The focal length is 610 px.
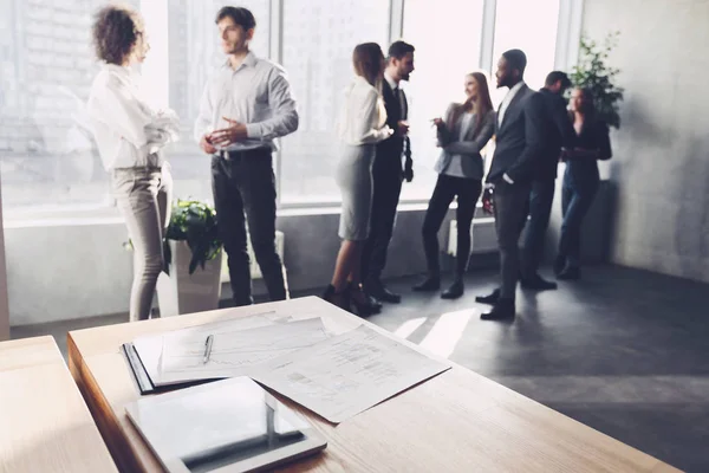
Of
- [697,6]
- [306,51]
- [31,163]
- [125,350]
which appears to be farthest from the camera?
[697,6]

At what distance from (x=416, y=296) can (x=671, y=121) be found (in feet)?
9.20

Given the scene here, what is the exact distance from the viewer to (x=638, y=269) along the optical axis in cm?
536

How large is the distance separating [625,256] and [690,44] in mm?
1845

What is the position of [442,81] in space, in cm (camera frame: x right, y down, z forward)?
(72, -126, 493)

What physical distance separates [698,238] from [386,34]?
120 inches

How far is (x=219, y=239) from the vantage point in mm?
3178

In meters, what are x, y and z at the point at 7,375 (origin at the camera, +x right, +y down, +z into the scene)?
(-0.56, 0.22, 0.97)

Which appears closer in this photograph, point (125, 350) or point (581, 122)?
point (125, 350)

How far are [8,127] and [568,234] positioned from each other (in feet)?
12.8

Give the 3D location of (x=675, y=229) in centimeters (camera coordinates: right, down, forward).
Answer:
(272, -6, 514)

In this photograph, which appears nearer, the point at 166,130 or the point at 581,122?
the point at 166,130

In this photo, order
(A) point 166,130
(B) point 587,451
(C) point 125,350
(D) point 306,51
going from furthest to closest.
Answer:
(D) point 306,51 → (A) point 166,130 → (C) point 125,350 → (B) point 587,451

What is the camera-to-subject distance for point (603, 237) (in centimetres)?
559

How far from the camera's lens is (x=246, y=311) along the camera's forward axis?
4.56 feet

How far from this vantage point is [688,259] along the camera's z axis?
5059 millimetres

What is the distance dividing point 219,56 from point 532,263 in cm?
265

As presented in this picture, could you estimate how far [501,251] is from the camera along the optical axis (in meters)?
3.54

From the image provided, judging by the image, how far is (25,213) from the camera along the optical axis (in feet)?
10.6

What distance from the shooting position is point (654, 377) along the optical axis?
2875 mm

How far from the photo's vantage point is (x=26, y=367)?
3.31ft

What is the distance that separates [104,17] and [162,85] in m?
1.01

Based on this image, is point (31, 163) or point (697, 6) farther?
point (697, 6)
